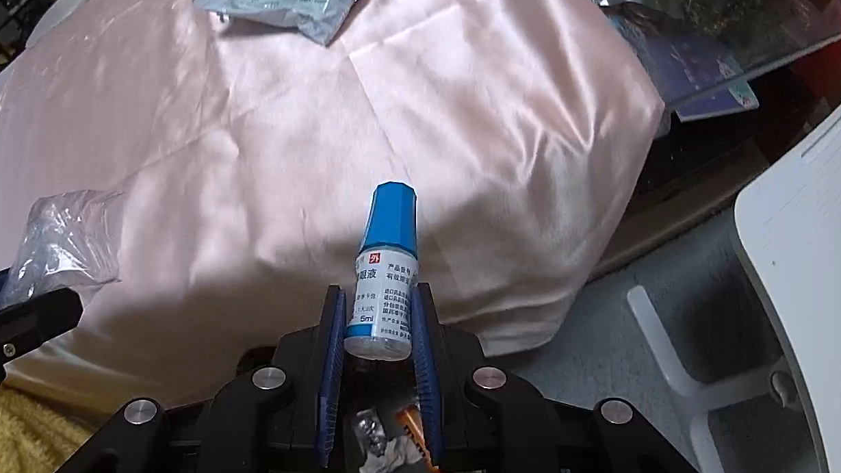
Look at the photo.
Input: What's the blue-capped bottle's width in centimetres?
Output: 1.9
Input: Find the depth of the blue-capped bottle. In centimetres, please.
Output: 12.2
